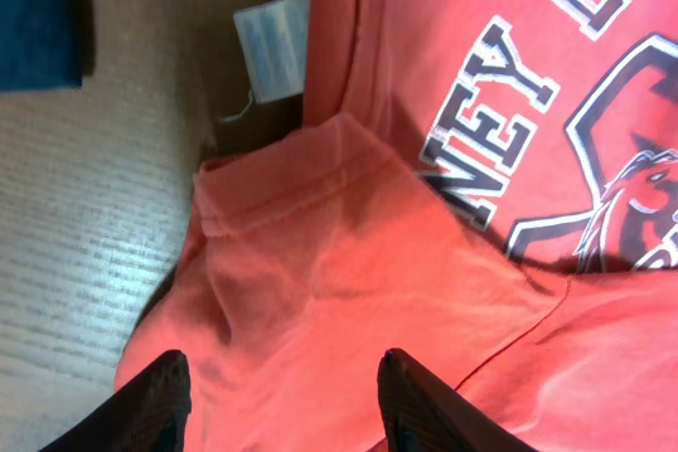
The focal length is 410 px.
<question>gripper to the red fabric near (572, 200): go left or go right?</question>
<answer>Right.</answer>
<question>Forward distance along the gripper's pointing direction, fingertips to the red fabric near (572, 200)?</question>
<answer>Something like 10.3 centimeters.</answer>
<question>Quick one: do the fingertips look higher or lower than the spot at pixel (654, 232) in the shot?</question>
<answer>In the shot, the fingertips appear lower than the spot at pixel (654, 232).</answer>
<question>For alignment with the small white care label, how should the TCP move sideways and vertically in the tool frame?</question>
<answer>Adjust 0.4 centimeters to the left and 7.3 centimeters up.</answer>
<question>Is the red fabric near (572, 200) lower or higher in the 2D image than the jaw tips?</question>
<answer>The red fabric near (572, 200) is higher in the 2D image.</answer>
